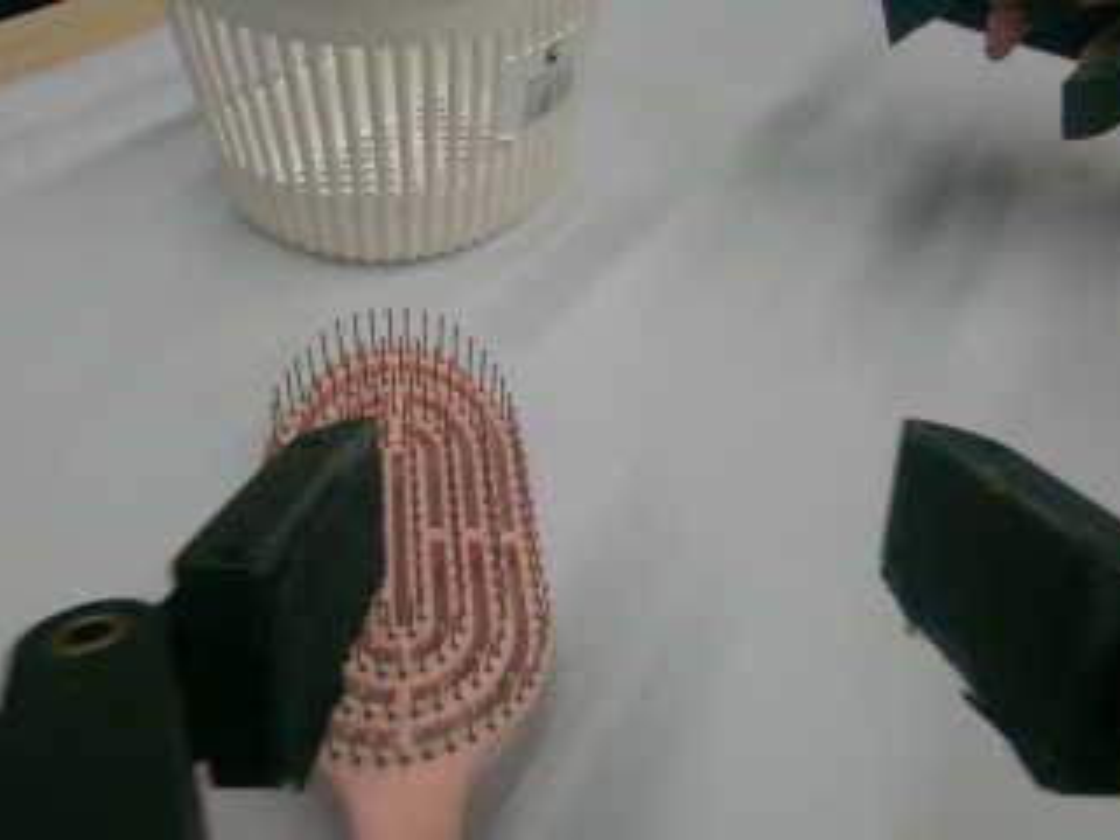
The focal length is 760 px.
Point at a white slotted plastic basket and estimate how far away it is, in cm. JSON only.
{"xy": [386, 106], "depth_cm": 22.8}
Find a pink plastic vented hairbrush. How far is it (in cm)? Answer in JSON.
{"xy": [442, 673], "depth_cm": 16.9}
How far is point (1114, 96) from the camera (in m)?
0.230
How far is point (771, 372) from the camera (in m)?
0.267
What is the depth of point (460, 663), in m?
0.174
